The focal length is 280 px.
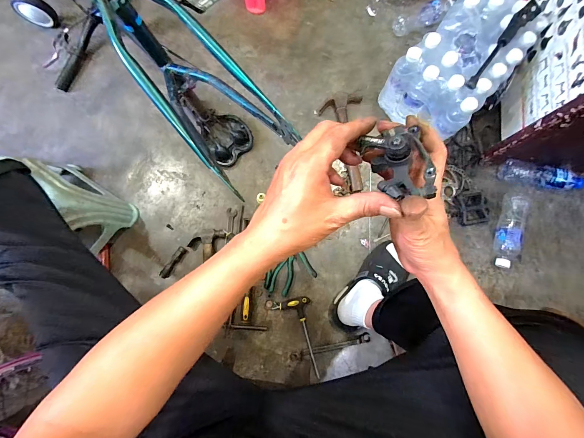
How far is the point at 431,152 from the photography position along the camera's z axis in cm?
28.0

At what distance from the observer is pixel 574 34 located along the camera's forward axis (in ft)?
2.035

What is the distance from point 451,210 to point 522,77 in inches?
16.45

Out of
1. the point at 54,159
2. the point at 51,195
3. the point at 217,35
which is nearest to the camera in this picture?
the point at 51,195

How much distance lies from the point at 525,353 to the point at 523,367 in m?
0.012

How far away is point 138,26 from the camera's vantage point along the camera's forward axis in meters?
0.487

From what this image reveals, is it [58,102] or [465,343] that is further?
[58,102]

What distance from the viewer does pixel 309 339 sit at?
0.766 meters

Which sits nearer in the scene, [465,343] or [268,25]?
[465,343]

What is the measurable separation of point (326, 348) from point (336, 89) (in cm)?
76.0

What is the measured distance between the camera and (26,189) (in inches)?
21.62

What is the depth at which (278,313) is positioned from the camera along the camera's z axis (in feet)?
2.572

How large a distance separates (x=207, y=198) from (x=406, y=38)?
825 millimetres

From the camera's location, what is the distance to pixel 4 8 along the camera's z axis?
96.1cm

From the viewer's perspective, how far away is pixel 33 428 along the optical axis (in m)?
0.234

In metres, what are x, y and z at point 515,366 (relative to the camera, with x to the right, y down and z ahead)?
(0.208, 0.137, 0.264)

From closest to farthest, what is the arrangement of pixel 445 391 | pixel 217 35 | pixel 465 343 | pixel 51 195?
1. pixel 465 343
2. pixel 445 391
3. pixel 51 195
4. pixel 217 35

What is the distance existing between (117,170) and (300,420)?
0.830 meters

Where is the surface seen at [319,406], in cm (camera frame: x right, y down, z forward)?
(3.8, 25.5, 39.7)

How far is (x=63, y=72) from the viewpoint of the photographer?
0.898 metres

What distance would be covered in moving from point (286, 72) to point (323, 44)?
0.166 metres

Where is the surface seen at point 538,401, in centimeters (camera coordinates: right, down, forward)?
(21.8, 16.0, 25.2)
